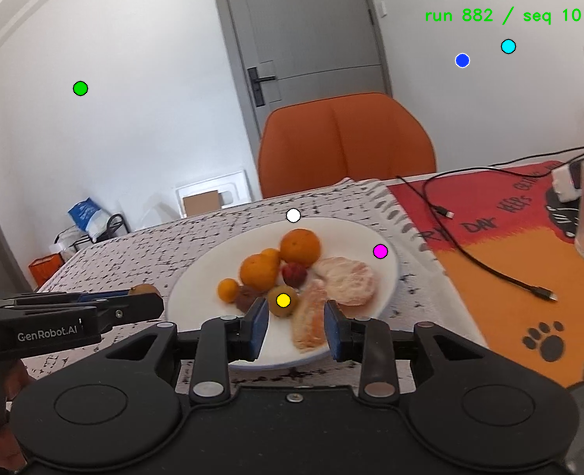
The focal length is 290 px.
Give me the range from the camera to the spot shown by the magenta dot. 25.1 cm.
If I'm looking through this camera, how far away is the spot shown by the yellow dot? 24.6 cm.
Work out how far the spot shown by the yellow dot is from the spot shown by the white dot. 20.7 cm.
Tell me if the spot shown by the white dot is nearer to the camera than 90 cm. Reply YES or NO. YES.
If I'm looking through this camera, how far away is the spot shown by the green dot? 140.7 cm.
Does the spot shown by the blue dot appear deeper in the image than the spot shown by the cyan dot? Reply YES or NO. YES.
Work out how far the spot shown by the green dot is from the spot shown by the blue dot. 217.8 cm.
